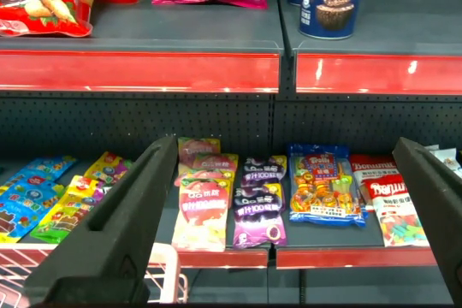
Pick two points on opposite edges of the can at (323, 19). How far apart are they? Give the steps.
Actual size ≈ 6.2 cm
Edge pixels: (299, 19), (355, 19)
Apparent size = 355 - 299 = 56 px
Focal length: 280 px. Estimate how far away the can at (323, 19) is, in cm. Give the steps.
Depth = focal length · actual size / apparent size = 280 · 6.2 / 56 = 31.0 cm
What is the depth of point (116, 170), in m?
0.71
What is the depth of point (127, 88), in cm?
28.7
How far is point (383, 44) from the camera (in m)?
0.29
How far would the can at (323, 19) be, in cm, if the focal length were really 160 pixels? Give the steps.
Depth = focal length · actual size / apparent size = 160 · 6.2 / 56 = 17.7 cm
